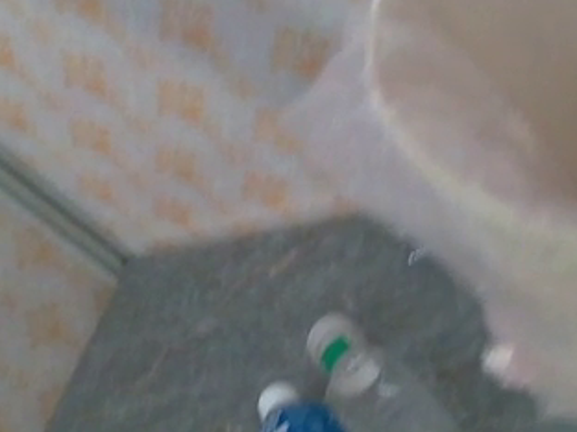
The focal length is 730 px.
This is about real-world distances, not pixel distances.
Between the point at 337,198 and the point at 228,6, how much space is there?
0.217m

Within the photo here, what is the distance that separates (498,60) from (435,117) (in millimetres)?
98

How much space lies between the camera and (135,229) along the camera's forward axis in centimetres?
87.8

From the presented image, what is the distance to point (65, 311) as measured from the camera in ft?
2.873

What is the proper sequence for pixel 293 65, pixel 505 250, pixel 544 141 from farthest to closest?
pixel 293 65 > pixel 544 141 > pixel 505 250

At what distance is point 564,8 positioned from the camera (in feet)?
0.907

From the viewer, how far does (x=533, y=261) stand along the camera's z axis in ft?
0.417

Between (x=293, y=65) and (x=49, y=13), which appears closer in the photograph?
(x=293, y=65)

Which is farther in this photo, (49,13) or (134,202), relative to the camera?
(134,202)

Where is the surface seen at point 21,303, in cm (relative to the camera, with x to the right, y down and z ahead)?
(-30.9, 10.2, 83.4)

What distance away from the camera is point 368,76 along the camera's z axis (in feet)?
0.625

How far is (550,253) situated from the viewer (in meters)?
0.124

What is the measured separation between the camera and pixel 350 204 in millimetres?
678

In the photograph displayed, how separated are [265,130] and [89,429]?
347 millimetres

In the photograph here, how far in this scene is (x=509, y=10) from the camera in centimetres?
26.2

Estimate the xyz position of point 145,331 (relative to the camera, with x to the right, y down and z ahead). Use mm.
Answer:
(-152, 124, 765)

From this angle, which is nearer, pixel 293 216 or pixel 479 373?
pixel 479 373

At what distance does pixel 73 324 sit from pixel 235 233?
258 millimetres

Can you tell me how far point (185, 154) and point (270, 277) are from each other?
0.150 m

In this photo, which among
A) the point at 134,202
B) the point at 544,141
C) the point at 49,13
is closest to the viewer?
the point at 544,141

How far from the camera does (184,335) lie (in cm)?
71.5

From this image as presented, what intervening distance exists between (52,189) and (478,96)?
739mm

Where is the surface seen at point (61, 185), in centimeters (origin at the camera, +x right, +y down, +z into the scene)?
(-26.5, -3.5, 85.2)
